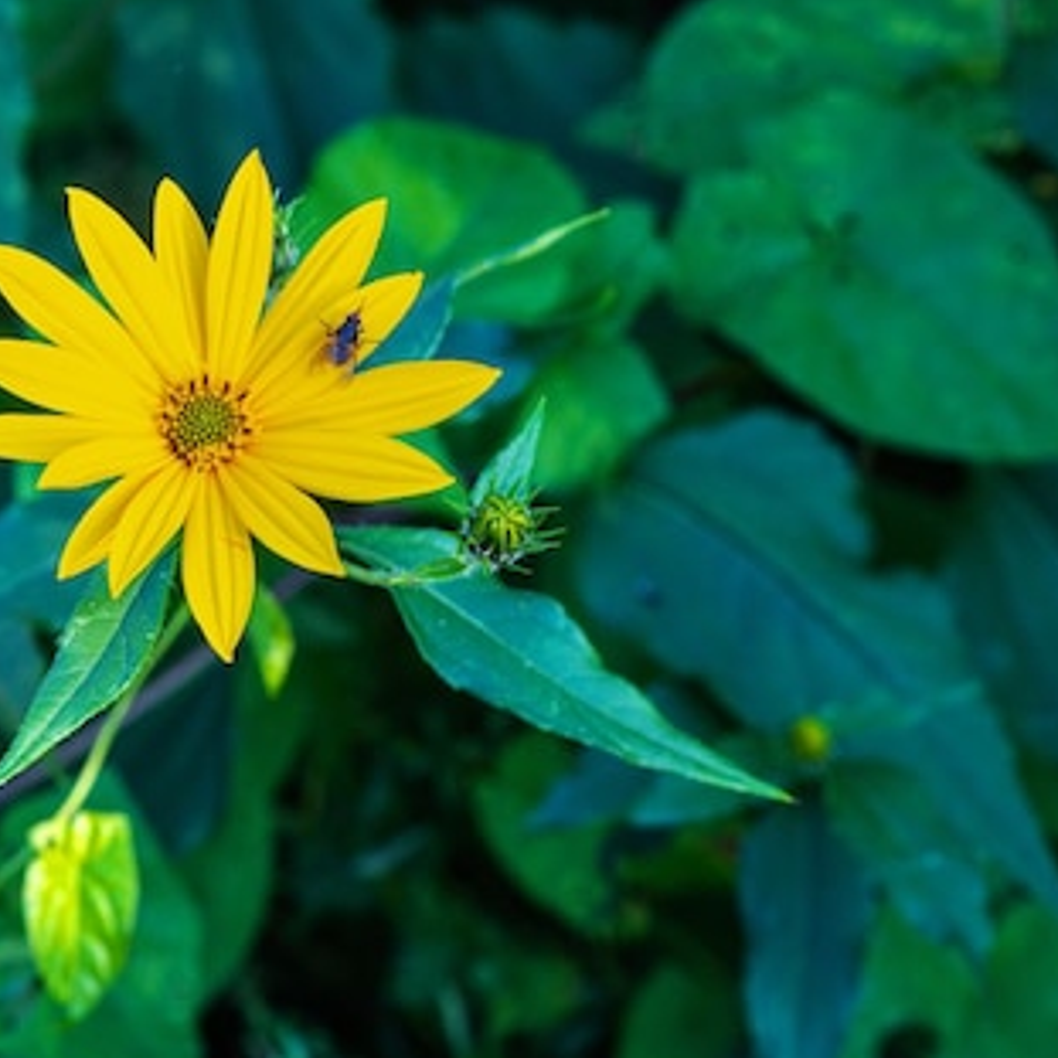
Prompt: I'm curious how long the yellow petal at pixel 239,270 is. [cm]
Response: 2.9 centimeters

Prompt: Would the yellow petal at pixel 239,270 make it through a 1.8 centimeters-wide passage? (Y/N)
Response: Y

